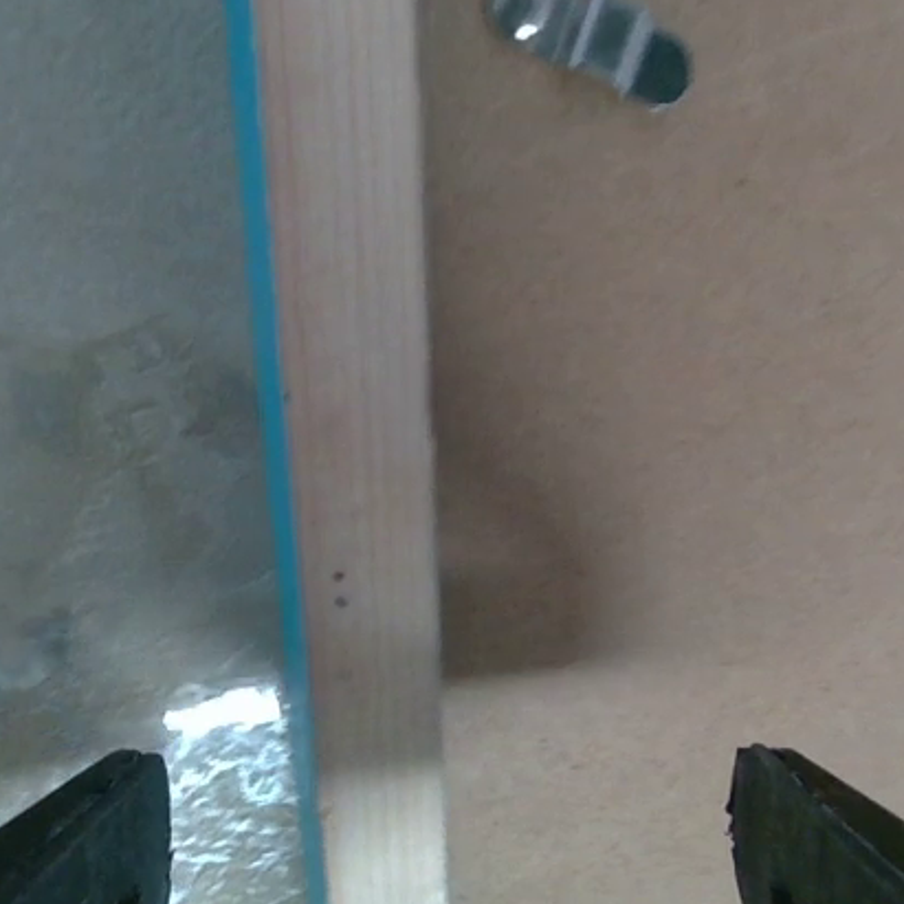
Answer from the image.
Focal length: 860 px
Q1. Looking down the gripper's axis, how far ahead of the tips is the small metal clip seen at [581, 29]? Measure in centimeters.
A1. 4.1 cm.

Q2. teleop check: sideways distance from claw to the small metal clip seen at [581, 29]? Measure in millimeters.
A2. 15 mm to the right.

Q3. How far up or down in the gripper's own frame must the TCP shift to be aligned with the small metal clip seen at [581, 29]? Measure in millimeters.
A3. 78 mm up.

